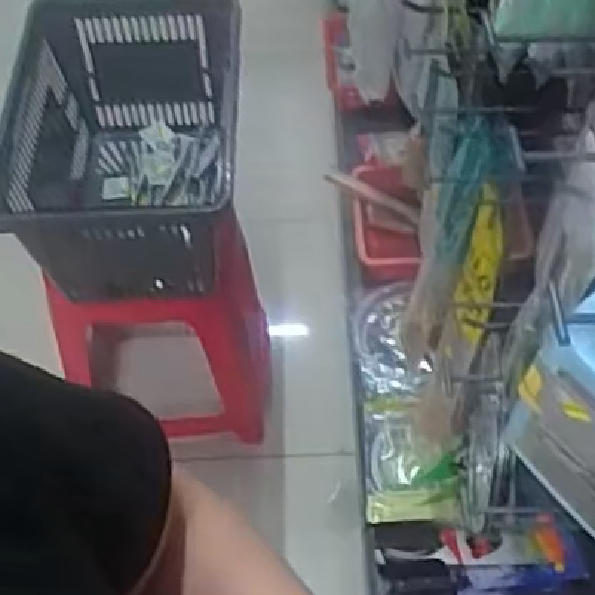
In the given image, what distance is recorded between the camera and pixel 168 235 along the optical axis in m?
1.253

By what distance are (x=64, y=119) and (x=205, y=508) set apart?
3.574 ft

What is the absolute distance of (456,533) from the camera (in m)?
1.411

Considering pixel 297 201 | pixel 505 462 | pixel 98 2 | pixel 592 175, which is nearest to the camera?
pixel 592 175

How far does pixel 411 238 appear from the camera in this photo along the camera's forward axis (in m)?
1.773

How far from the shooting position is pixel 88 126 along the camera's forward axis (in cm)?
148.9

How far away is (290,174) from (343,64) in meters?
0.289

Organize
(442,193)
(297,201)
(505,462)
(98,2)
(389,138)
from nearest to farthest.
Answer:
(505,462)
(442,193)
(98,2)
(389,138)
(297,201)

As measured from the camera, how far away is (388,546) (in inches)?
55.96

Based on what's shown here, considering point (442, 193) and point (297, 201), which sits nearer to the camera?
point (442, 193)

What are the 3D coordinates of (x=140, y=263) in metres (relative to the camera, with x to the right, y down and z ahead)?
(-0.219, -0.047, 1.292)

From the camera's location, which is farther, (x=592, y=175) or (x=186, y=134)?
(x=186, y=134)

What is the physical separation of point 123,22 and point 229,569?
106.8cm

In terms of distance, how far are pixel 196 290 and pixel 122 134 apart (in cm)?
32.3

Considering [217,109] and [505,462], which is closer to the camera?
[505,462]

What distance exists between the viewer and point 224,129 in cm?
144.7

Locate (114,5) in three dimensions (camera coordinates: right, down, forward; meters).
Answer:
(-0.269, -0.431, 1.386)

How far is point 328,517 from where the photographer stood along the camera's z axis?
5.351 feet

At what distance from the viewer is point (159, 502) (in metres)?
0.504

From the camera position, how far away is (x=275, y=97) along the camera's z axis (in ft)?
6.733

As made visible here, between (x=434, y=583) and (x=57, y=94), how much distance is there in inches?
37.50

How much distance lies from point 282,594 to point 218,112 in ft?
3.446

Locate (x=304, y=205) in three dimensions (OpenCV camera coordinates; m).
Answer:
(0.017, -0.209, 2.096)
